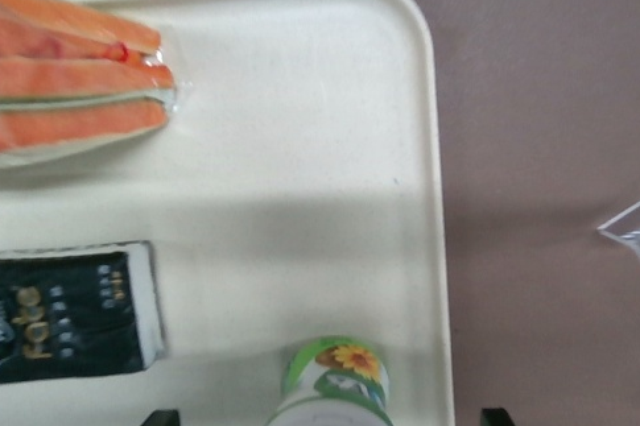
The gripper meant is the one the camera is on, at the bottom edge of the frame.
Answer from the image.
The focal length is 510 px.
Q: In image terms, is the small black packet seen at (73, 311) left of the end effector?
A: Yes.
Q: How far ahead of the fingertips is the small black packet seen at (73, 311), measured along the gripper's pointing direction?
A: 0.054 m.
